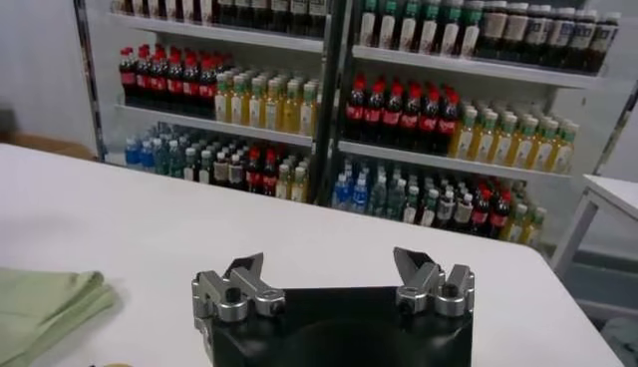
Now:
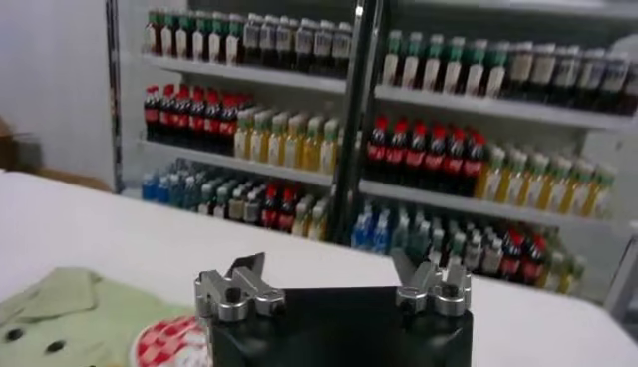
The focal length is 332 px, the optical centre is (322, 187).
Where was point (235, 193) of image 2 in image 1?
[219, 156]
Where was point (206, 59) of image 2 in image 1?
[180, 18]
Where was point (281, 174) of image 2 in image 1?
[263, 135]
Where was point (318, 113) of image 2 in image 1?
[297, 74]
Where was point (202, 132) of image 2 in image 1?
[182, 95]
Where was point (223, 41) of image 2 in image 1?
[197, 0]
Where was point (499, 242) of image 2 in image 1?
[470, 196]
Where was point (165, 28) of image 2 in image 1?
out of view
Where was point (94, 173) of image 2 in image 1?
[74, 138]
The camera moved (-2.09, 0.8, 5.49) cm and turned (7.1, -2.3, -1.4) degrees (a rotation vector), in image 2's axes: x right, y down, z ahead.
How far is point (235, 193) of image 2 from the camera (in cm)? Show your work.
In image 1: (219, 156)
Lens distortion: small
Without the rotation = (219, 156) rotated by (-7.1, 2.3, 1.4) degrees = (234, 195)
Shift in y = 195 - 193 = 2 px, too small to triangulate
Depth ≈ 141.8 cm
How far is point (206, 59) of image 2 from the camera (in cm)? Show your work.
In image 1: (180, 18)
Lens distortion: small
Without the rotation = (180, 18) rotated by (-7.1, 2.3, 1.4) degrees = (206, 66)
Shift in y = 66 - 59 = 7 px, too small to triangulate
Depth ≈ 134.5 cm
